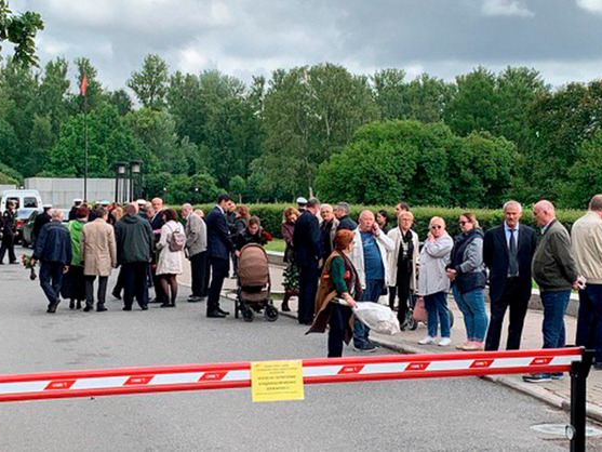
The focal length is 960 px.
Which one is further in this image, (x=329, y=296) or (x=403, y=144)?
(x=403, y=144)

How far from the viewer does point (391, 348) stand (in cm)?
1247

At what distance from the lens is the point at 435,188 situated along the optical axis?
7252cm

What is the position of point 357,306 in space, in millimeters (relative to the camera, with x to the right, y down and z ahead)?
(585, 838, 9982)

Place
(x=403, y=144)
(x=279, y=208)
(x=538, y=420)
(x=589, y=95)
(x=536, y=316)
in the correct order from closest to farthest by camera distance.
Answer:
(x=538, y=420) → (x=536, y=316) → (x=279, y=208) → (x=589, y=95) → (x=403, y=144)

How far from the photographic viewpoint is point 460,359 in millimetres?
5856

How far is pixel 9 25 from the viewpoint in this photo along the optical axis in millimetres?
16489

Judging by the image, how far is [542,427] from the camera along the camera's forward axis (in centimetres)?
813

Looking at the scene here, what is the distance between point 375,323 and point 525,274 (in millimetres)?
1893

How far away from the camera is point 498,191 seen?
75252 millimetres

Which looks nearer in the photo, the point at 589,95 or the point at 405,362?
the point at 405,362

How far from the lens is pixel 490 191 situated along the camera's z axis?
74.9 m

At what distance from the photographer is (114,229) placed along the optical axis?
17373 mm

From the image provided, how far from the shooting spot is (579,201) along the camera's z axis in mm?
55218

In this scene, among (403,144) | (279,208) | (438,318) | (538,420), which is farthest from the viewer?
(403,144)

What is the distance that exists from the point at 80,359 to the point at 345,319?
135 inches

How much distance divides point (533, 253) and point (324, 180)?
6484 centimetres

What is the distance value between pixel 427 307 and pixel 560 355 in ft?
22.5

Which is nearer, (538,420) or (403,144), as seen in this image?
(538,420)

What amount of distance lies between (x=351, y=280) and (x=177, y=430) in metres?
3.15

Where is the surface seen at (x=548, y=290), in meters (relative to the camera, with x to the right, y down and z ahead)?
(2.62, 0.68, 10.14)

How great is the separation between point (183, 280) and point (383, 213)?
10.4 meters

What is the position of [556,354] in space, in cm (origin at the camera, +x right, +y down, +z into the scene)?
(160, 81, 603)
